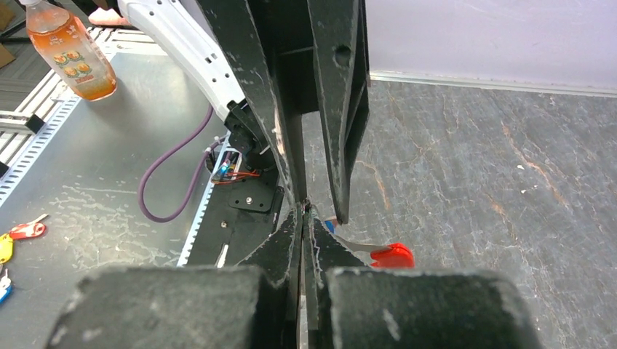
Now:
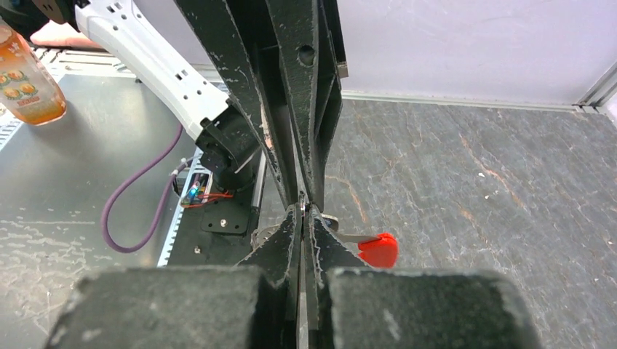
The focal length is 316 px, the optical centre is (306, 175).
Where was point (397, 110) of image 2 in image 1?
[435, 94]
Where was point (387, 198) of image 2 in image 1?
[413, 186]
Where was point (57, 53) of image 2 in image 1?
[110, 32]
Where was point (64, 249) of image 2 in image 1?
[111, 214]
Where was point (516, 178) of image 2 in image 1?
[561, 173]
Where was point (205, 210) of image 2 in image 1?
[233, 187]
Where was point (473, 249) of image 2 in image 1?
[500, 245]
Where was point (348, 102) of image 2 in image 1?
[383, 83]
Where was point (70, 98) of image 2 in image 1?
[120, 75]
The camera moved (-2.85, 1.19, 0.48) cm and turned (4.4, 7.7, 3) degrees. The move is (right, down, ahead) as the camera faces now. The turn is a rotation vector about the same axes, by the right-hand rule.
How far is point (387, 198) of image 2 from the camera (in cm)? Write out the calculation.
Match in image 1: (413, 186)
Lens distortion: small
With the camera's turn undone = (413, 186) rotated by (-4.4, -7.7, -3) degrees = (369, 205)
Shift in x = 369 − 387 = -18 px
Pixels from centre = 369 − 306 = 63 px
Depth = (focal length × move right − pixels from centre × move ahead) ÷ shift = (316 × (-2.85) − 63 × 0.48) ÷ (-18) = (-900.6 − 30.24) ÷ (-18) = -930.84 ÷ (-18) = 51.7 cm
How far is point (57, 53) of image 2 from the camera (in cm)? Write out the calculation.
Match in image 1: (110, 32)
Lens distortion: small
With the camera's turn undone = (110, 32) rotated by (-4.4, -7.7, -3) degrees = (46, 60)
Shift in x = 46 − 57 = -11 px
Pixels from centre = 46 − 306 = -260 px
Depth = (focal length × move right − pixels from centre × move ahead) ÷ shift = (316 × (-2.85) − (-260) × 0.48) ÷ (-11) = (-900.6 − (-124.8)) ÷ (-11) = -775.8 ÷ (-11) = 70.5 cm
